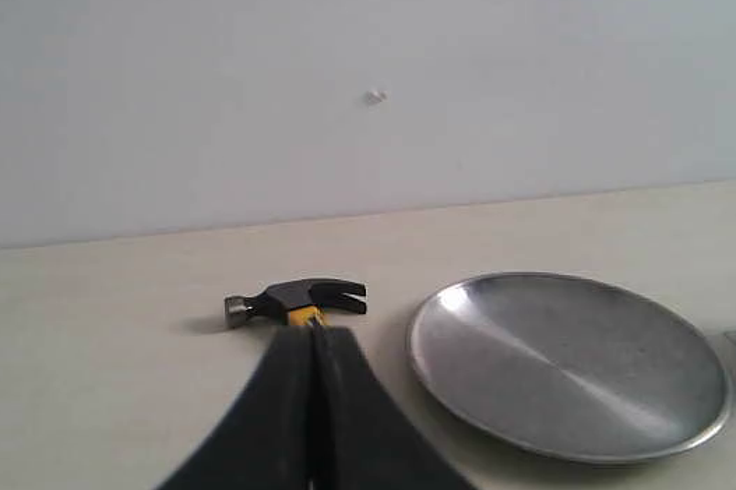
jaw tips to the hammer forward along the tool axis: 35 cm
the hammer lateral side relative to the gripper: Left
